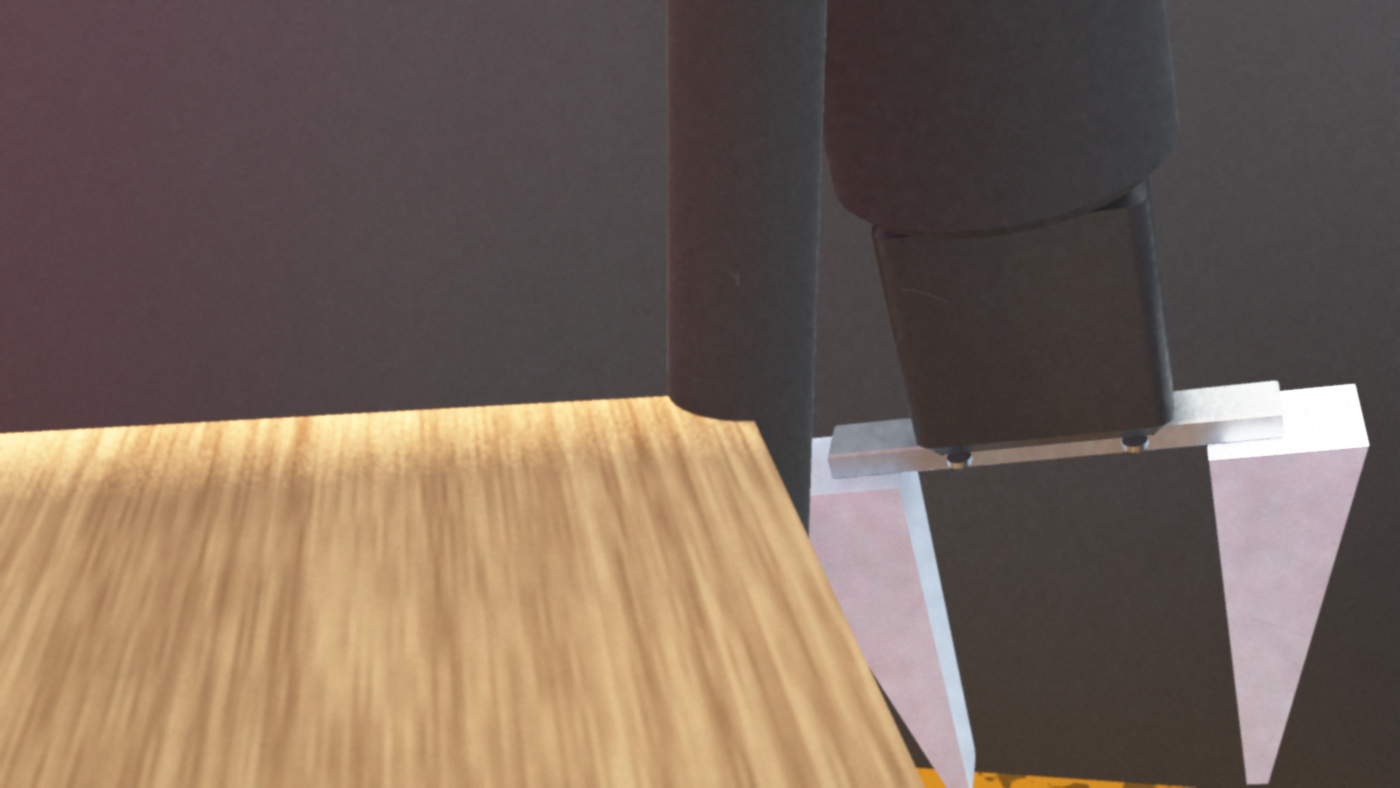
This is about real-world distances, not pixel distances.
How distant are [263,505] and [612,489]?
0.04m

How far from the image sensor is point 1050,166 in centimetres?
28.6

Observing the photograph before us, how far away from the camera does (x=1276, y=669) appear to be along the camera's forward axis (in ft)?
1.17

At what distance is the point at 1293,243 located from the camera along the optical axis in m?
0.52

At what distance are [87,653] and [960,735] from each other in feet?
0.80

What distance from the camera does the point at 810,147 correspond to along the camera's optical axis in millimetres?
232

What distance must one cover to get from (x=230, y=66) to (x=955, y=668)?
300mm

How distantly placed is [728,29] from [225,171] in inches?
14.37

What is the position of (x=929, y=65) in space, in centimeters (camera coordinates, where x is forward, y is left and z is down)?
(27.9, -3.7, -5.3)

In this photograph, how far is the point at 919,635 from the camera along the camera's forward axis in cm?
37.0

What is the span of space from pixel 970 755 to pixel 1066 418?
0.11 meters

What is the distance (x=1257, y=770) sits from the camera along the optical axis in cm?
37.4

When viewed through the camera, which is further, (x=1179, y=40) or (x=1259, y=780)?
(x=1179, y=40)

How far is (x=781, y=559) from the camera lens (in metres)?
0.20

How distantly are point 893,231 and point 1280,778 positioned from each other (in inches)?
14.52

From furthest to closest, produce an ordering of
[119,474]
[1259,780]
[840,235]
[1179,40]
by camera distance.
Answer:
1. [840,235]
2. [1179,40]
3. [1259,780]
4. [119,474]

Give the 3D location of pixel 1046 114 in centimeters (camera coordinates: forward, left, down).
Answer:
(28.2, -5.7, -4.6)

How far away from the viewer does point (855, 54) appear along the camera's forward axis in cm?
28.6

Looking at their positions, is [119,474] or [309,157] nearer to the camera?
[119,474]

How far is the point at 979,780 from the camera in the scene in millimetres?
602

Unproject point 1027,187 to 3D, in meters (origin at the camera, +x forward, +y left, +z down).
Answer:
(0.287, -0.055, -0.034)

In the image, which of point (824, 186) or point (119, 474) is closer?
point (119, 474)

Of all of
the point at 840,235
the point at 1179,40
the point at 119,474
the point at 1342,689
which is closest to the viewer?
the point at 119,474
